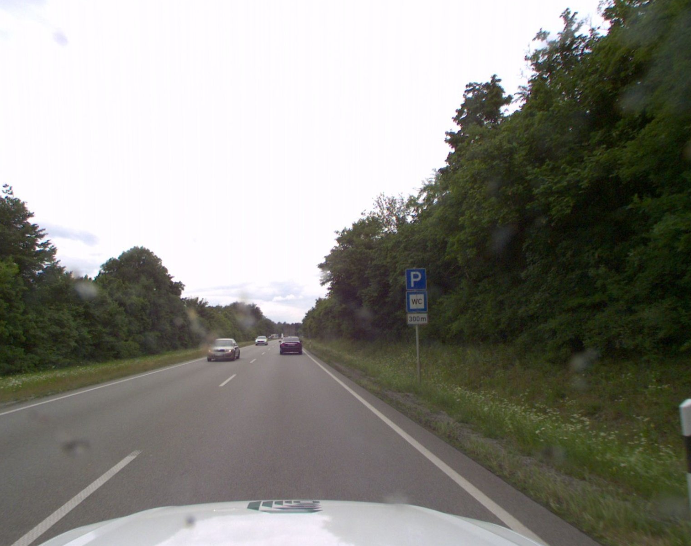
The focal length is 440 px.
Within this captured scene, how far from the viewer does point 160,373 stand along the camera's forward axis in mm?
18068

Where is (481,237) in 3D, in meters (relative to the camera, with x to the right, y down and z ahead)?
(3.86, -0.94, 14.14)

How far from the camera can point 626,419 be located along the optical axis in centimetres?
819

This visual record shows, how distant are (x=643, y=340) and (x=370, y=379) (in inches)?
315

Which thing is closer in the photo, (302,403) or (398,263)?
(302,403)

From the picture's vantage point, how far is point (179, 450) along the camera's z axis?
211 inches

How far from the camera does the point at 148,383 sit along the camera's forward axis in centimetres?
1395

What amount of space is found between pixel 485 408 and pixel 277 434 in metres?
4.14

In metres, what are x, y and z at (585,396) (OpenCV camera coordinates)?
(4.80, 2.54, 9.68)

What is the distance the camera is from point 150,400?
9.95m

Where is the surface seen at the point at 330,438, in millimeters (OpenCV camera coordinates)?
(-241, 2376, 6225)

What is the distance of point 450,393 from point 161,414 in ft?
20.5

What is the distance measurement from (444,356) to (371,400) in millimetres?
8402

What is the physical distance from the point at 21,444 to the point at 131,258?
195ft

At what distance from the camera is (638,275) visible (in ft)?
32.1

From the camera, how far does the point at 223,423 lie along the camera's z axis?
7.30m

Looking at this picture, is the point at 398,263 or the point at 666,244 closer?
the point at 666,244

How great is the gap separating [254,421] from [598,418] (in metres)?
6.34

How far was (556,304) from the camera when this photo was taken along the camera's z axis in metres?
12.4

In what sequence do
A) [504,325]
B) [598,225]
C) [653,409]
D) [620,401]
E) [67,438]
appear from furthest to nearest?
1. [504,325]
2. [598,225]
3. [620,401]
4. [653,409]
5. [67,438]

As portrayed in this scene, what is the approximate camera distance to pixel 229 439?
20.1 feet

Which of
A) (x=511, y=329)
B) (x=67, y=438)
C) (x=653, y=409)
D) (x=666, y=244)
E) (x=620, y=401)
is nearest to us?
(x=67, y=438)

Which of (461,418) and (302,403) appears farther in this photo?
(302,403)
